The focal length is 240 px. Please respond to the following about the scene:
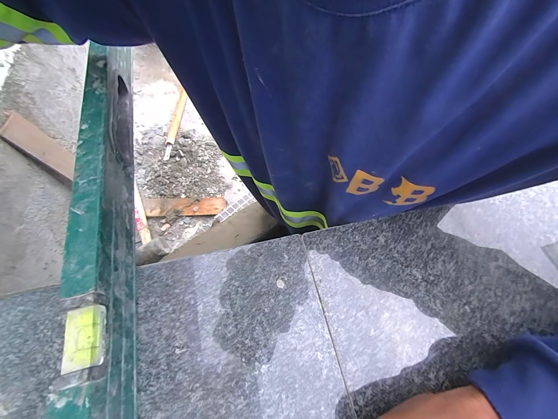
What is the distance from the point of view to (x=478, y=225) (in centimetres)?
25.8

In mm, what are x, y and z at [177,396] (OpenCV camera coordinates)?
(-75, 139, 178)

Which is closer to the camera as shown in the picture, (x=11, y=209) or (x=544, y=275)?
(x=544, y=275)

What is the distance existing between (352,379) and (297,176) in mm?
181

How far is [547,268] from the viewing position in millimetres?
241

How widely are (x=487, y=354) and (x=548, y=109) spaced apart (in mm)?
192

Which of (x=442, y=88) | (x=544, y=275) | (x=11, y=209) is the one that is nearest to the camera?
(x=442, y=88)

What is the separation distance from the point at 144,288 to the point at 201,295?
0.166ft

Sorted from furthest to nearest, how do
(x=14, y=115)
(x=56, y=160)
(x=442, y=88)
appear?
(x=56, y=160)
(x=14, y=115)
(x=442, y=88)

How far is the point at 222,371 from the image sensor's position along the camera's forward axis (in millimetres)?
187

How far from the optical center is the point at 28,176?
1.419 feet

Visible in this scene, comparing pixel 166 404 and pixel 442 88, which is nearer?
pixel 442 88

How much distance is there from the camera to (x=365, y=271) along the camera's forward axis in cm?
22.9

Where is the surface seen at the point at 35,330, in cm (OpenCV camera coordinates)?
(-19.4, 9.6, 19.2)

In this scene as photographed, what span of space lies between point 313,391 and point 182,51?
11.68 inches

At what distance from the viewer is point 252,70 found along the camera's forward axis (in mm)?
174

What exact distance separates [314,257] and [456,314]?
0.439ft

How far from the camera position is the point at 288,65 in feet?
0.518

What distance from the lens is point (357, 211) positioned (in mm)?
237

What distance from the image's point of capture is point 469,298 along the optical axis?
0.730 feet

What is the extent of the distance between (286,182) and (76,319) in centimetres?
20.3

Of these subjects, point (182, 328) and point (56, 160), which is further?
point (56, 160)

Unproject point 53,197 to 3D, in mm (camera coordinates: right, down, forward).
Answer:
(-449, -23, 480)
